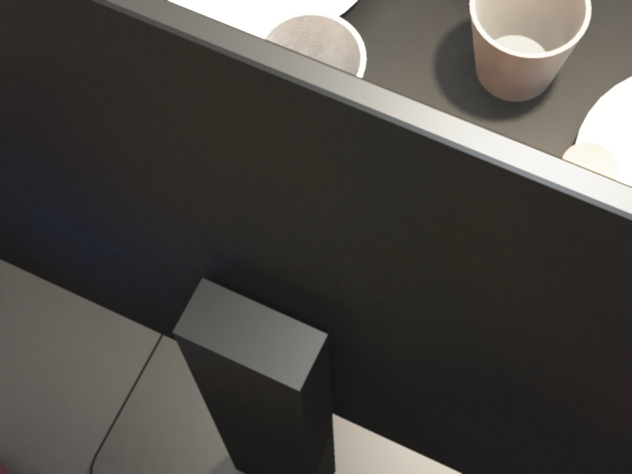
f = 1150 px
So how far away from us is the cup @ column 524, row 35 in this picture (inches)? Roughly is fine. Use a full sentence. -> From where the picture was taken, the cup @ column 524, row 35 is about 32 inches away.
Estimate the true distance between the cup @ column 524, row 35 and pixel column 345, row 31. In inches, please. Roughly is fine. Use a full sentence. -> The distance from the cup @ column 524, row 35 to pixel column 345, row 31 is 6 inches.
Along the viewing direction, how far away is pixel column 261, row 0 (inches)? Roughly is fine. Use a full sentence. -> The picture puts pixel column 261, row 0 at a depth of 33 inches.
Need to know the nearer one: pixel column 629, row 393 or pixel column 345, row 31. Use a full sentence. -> Out of pixel column 629, row 393 and pixel column 345, row 31, closest to the camera is pixel column 629, row 393.
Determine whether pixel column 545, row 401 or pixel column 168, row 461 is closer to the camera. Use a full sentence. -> Checking pixel column 545, row 401 against pixel column 168, row 461, the one with less depth is pixel column 545, row 401.
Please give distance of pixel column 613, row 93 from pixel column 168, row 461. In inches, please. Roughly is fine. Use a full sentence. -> From pixel column 613, row 93 to pixel column 168, row 461 it is 15 inches.
